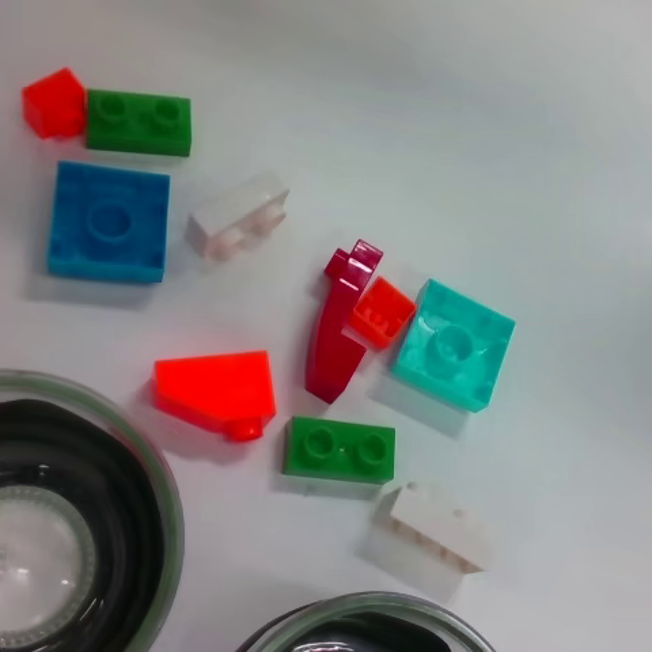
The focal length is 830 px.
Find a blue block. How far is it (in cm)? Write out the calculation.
Pixel: (110, 211)
Endpoints: (53, 217), (166, 230)
Apparent size = sqrt((166 - 53)^2 + (230 - 217)^2) = 114 px
Actual size: about 3.2 cm
Depth = focal length * actual size / apparent size = 830 * 3.2 / 114 = 23.3 cm
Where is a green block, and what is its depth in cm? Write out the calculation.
Pixel: (140, 122)
Endpoints: (88, 118), (190, 127)
Apparent size = sqrt((190 - 88)^2 + (127 - 118)^2) = 102 px
Actual size: about 3.0 cm
Depth = focal length * actual size / apparent size = 830 * 3.0 / 102 = 24.4 cm
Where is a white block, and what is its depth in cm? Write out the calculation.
Pixel: (249, 211)
Endpoints: (191, 245), (287, 188)
Apparent size = sqrt((287 - 191)^2 + (245 - 188)^2) = 112 px
Actual size: about 3.4 cm
Depth = focal length * actual size / apparent size = 830 * 3.4 / 112 = 25.2 cm
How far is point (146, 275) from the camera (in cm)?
24.2
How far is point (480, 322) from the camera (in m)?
0.264
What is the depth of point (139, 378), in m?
0.239
